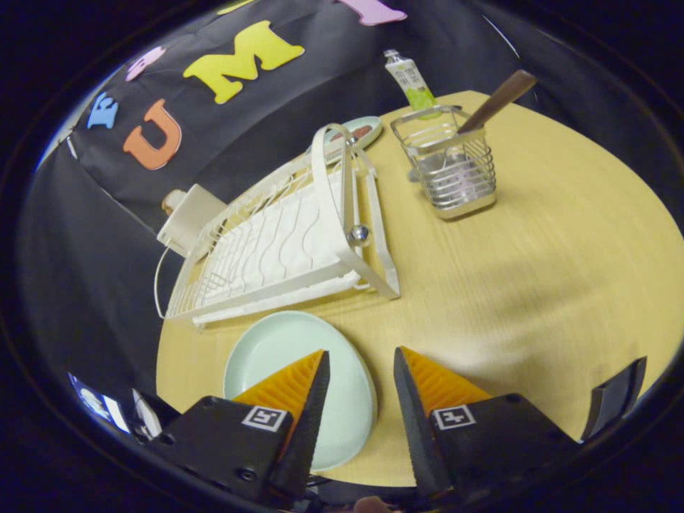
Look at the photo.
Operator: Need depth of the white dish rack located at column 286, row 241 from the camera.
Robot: 33.9 centimetres.
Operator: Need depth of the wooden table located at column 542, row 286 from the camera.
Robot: 11.9 centimetres.
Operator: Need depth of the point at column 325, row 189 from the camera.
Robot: 14.3 centimetres.
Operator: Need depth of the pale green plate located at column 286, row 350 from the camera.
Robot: 20.9 centimetres.
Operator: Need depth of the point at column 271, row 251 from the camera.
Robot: 34.8 centimetres.
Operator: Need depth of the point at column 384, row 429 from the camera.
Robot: 11.6 centimetres.
